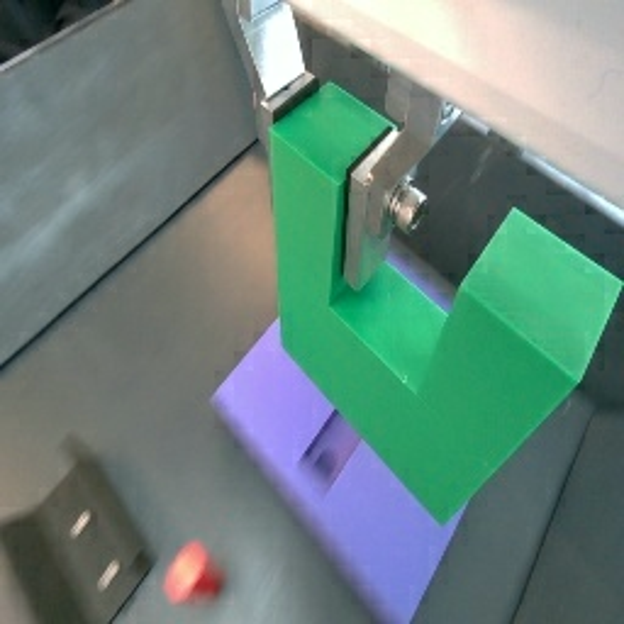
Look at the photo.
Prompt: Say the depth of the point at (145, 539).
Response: 37.4 centimetres.

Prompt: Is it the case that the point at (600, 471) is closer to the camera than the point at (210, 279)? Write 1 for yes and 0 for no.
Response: 1

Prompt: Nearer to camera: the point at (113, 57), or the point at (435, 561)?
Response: The point at (435, 561).

